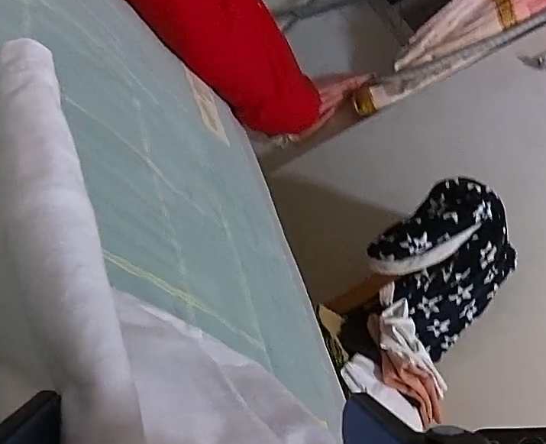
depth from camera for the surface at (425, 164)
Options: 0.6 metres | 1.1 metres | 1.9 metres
1.9 metres
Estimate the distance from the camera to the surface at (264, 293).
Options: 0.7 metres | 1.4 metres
0.7 metres
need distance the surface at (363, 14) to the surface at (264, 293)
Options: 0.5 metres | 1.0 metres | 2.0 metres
2.0 metres
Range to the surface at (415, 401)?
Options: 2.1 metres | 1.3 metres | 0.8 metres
1.3 metres
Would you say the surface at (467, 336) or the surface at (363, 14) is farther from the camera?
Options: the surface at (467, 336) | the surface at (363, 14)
the surface at (363, 14)
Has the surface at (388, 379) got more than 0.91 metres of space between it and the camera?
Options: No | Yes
Yes
